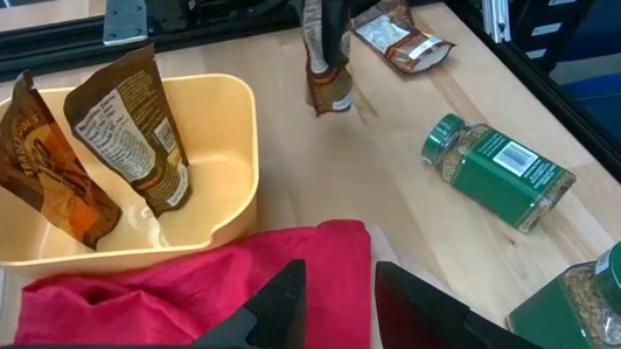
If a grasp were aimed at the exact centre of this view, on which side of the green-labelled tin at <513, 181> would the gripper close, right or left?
left

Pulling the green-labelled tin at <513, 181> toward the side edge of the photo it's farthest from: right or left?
left

